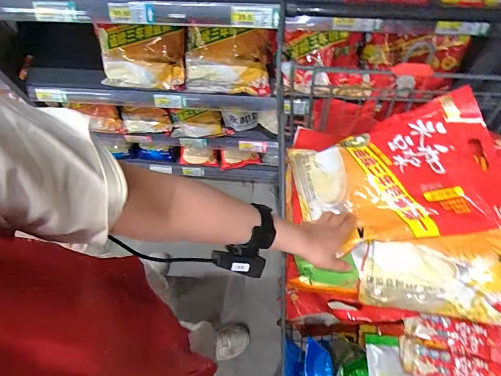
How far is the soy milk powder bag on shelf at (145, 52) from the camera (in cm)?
92.3
